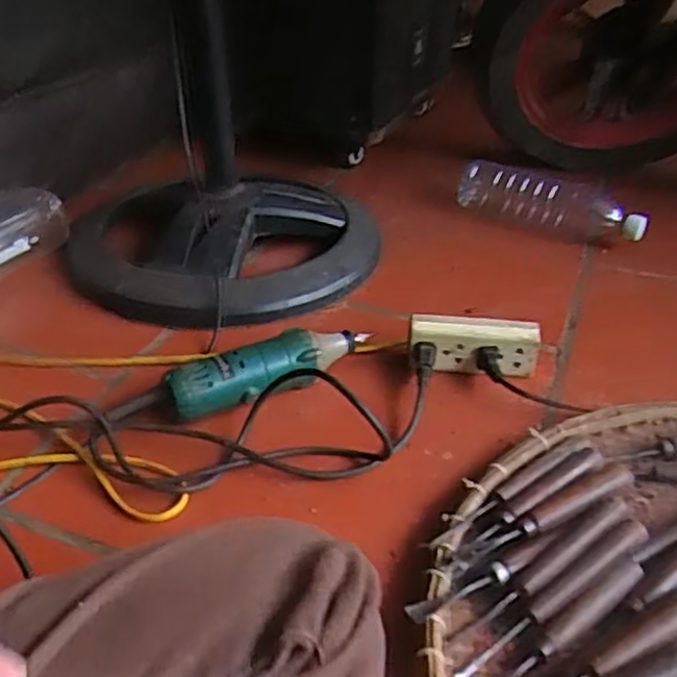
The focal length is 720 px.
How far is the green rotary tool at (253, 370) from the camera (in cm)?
69.5
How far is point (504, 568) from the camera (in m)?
0.491
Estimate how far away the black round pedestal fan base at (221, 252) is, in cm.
91.7
